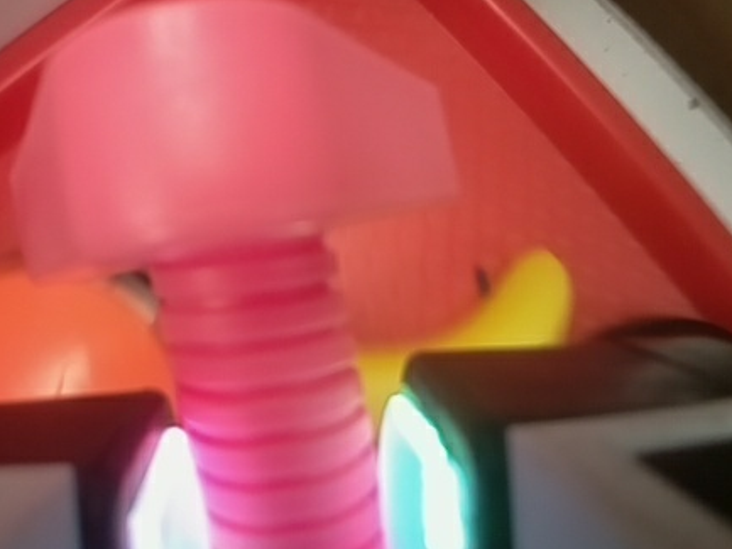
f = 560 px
* **range to the point at (453, 208):** 6.6 inches.
* **the point at (628, 63) depth (from camera):** 7.7 inches.
* **the point at (65, 294)/the point at (502, 333) closer to camera:** The point at (65, 294).
* **the point at (606, 203) depth from viewpoint:** 7.0 inches.
* **the point at (502, 333) distance from the point at (65, 294):** 4.3 inches.
* **measured depth of the point at (374, 331):** 6.3 inches.
* **estimated 3D distance, the point at (628, 63) to the point at (606, 203):** 2.3 inches.
